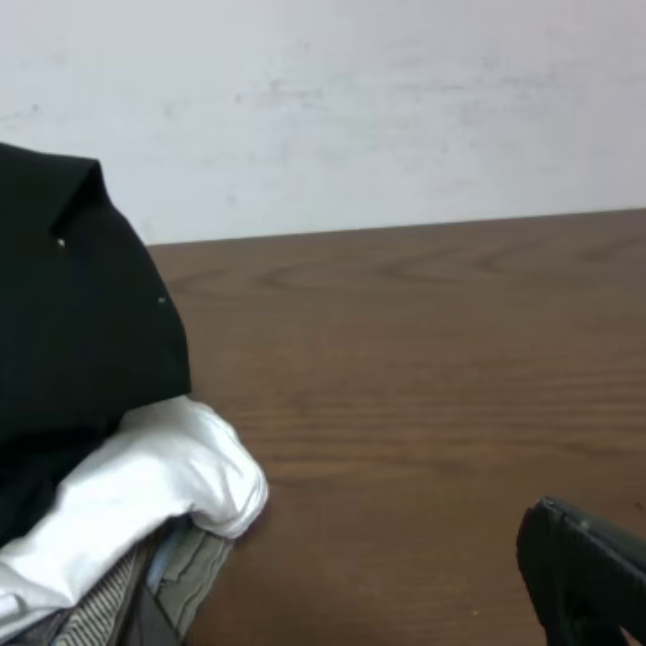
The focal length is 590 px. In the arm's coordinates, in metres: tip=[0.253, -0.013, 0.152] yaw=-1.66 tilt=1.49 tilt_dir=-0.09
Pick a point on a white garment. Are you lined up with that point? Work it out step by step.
White garment: at (139, 485)
Where the gripper would land if lowered vertically: below the image
Offset right in the image ≈ -0.044 m
Offset up in the image ≈ 0.098 m
Image right, in the arm's axes = (cos(yaw), sin(yaw)) = (cos(-1.66), sin(-1.66)) = (-0.089, -0.996)
Image up, in the arm's axes = (-sin(yaw), cos(yaw)) = (0.996, -0.089)
Move = offset right * image right + offset up * image up = -0.044 * (-0.089, -0.996) + 0.098 * (0.996, -0.089) = (0.102, 0.035) m
Target = tip + move = (0.253, -0.013) + (0.102, 0.035) = (0.355, 0.022) m
Length of the move = sqrt(0.102^2 + 0.035^2) = 0.108 m
Lined up (within 0.02 m)? 0.108 >= 0.02, so no
